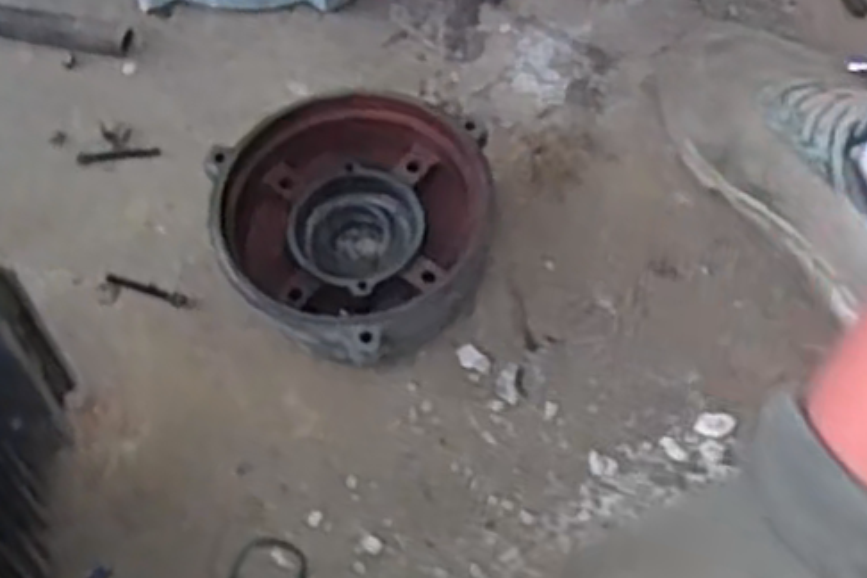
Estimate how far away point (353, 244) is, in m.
0.73
